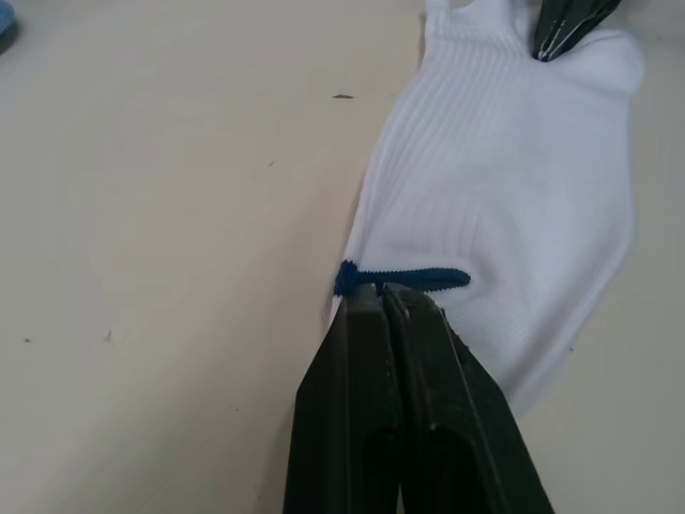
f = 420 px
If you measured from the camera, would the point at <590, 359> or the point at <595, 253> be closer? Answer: The point at <590, 359>.
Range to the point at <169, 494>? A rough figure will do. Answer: Roughly 7 centimeters.
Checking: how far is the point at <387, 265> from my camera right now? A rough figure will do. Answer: Roughly 11 centimeters.
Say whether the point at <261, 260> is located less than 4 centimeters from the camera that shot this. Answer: Nope.
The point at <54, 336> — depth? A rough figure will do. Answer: Roughly 9 centimeters.
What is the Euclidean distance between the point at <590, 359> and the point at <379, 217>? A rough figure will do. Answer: Roughly 6 centimeters.
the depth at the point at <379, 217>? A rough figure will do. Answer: Roughly 12 centimeters.
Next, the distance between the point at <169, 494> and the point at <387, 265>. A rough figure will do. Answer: Roughly 7 centimeters.
